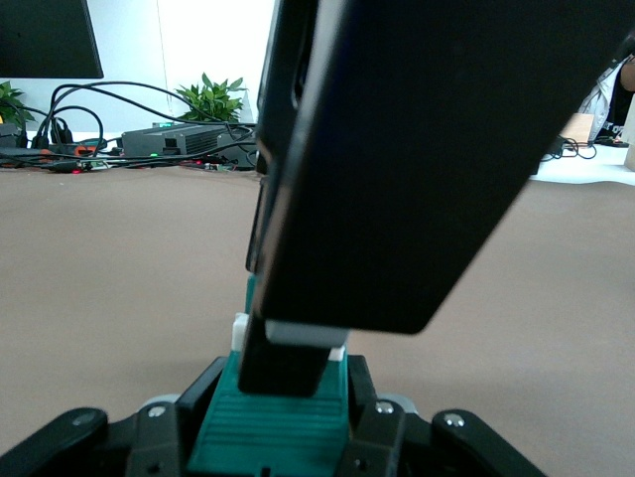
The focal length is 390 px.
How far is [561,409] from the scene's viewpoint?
0.528 feet

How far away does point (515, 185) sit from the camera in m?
0.068

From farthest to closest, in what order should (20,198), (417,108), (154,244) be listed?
(20,198), (154,244), (417,108)

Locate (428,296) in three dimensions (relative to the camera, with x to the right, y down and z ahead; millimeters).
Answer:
(24, 12, 84)

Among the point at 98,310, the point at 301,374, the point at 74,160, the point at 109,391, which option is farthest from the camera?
the point at 74,160

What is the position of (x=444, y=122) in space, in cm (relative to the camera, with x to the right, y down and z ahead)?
(2.0, -1.9, 6.1)

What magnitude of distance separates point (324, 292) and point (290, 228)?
18 mm

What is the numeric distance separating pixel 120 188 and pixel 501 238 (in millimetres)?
469

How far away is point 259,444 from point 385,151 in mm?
88

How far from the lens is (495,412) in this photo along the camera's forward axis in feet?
0.521

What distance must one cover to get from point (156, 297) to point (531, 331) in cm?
22.6

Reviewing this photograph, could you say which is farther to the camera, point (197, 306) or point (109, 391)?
point (197, 306)

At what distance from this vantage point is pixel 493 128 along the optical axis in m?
0.062

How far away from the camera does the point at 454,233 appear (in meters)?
0.074

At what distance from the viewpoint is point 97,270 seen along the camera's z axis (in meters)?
0.279

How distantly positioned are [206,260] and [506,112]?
10.58 inches

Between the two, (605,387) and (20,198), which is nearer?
(605,387)

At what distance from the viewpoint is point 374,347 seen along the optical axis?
0.200 meters

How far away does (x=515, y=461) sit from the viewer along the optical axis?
9.2cm

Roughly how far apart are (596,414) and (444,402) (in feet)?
0.203

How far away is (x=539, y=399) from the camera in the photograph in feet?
0.544

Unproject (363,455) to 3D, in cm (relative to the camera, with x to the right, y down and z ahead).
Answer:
(1.0, 4.9, 8.8)

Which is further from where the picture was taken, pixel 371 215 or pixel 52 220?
pixel 52 220
